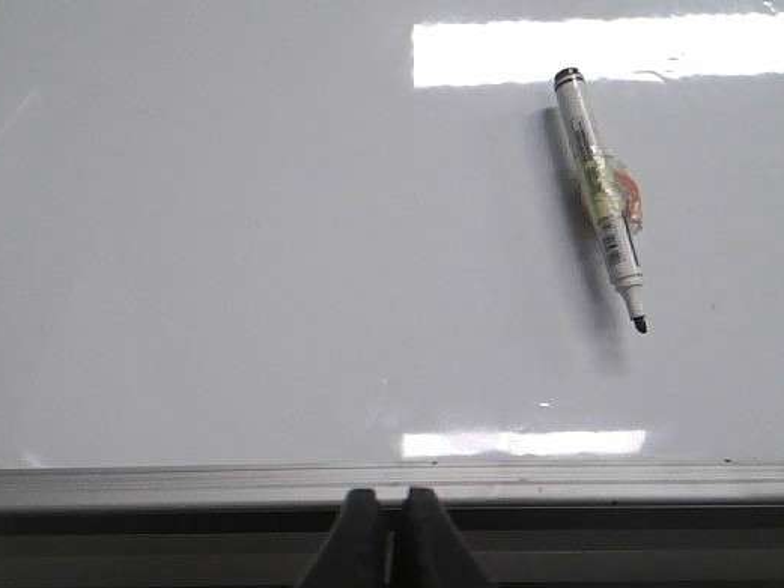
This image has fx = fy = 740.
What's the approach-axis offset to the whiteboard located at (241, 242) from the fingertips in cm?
About 25.9 centimeters
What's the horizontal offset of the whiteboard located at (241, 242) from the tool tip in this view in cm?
6.9 centimeters left
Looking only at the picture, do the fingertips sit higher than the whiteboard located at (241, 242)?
No
